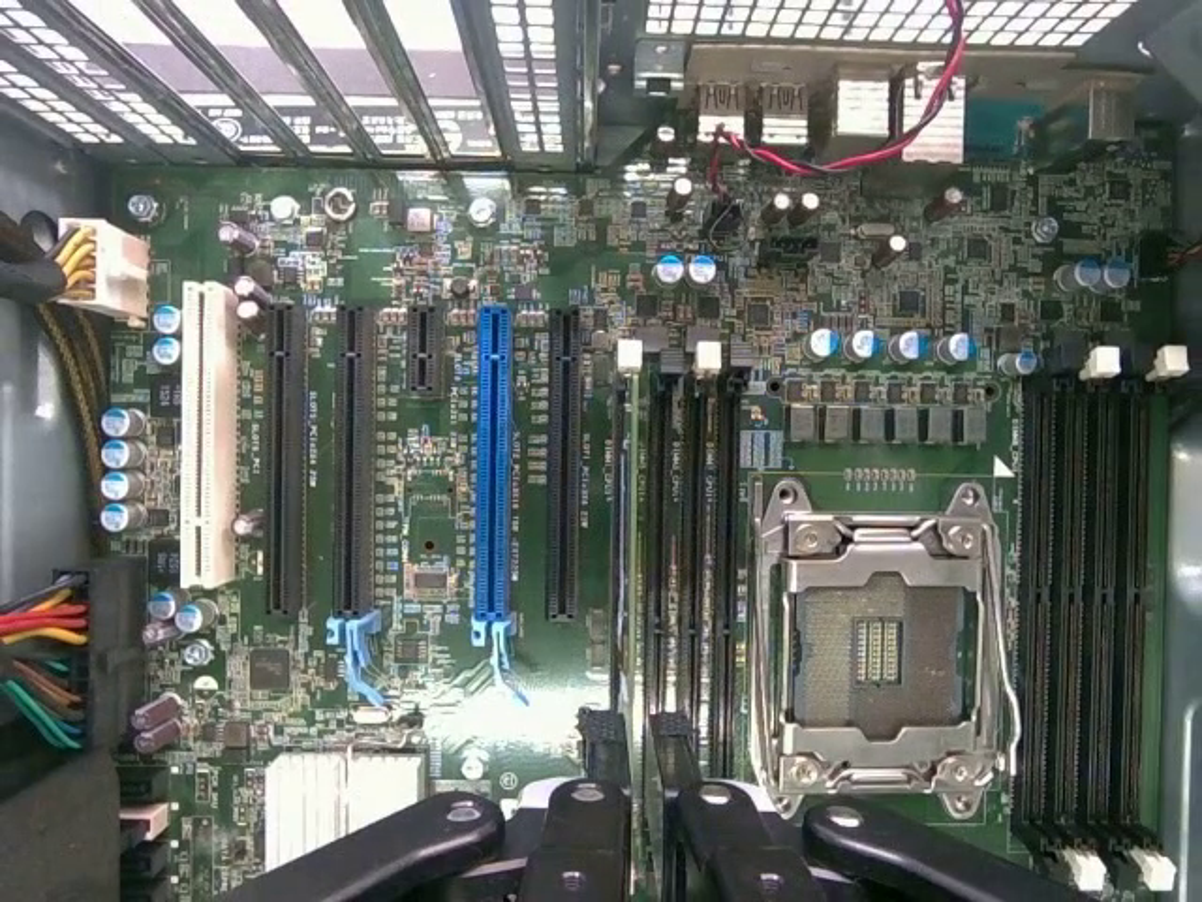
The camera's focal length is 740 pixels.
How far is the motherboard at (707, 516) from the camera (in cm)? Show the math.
Actual span ≈ 32.3 cm
Edge pixels: (114, 536), (1163, 501)
Apparent span = √((1163 - 114)² + (536 - 501)²) = 1050 px
Distance = focal length · actual span / apparent span = 740 · 32.3 / 1050 = 22.8 cm
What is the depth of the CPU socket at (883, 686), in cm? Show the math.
Actual span ≈ 8.4 cm
Edge pixels: (881, 790), (887, 514)
Apparent span = √((887 - 881)² + (790 - 514)²) = 276 px
Distance = focal length · actual span / apparent span = 740 · 8.4 / 276 = 22.5 cm
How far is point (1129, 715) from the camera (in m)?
0.228
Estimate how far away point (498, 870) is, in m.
0.085
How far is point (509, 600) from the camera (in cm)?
22.2
